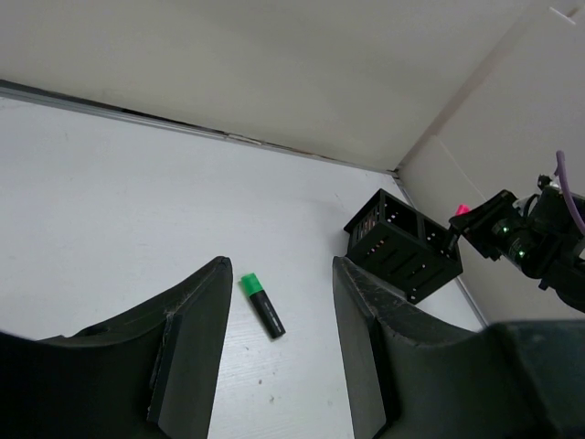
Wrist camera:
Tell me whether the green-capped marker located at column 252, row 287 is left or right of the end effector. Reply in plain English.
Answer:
Left, judging by the image.
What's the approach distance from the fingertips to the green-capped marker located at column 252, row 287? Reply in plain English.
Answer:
183 millimetres or so.
